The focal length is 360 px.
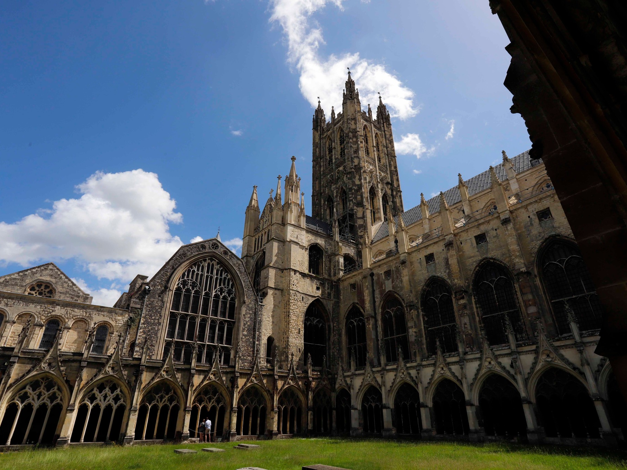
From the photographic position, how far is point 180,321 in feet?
79.2

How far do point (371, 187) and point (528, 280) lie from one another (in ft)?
84.2

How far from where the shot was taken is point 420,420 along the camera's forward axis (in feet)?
68.6

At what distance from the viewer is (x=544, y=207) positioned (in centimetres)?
1963

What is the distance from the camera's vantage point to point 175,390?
20.6m

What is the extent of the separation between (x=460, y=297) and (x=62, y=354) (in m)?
21.9

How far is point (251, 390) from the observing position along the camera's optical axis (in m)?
23.2

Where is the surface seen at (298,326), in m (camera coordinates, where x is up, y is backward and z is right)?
(-7.07, -27.59, -1.12)

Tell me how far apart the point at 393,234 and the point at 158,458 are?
25015 millimetres

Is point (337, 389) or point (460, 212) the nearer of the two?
point (337, 389)

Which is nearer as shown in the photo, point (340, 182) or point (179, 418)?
point (179, 418)

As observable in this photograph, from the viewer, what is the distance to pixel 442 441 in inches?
729

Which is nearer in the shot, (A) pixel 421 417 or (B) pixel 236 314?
(A) pixel 421 417

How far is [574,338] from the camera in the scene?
1577 cm

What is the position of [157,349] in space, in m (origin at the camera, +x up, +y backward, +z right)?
(-7.04, -22.36, -9.57)

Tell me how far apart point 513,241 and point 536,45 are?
18.9 meters

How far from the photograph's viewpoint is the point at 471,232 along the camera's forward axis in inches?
901

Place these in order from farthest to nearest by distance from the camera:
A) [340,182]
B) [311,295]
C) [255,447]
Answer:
1. [340,182]
2. [311,295]
3. [255,447]

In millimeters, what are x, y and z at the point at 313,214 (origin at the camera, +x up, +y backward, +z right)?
(2601, -45852, 34)

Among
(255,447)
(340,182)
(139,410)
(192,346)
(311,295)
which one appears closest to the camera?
(255,447)

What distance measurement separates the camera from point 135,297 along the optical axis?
22.9 metres

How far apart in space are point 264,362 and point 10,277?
15.9 meters

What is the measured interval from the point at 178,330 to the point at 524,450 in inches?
786
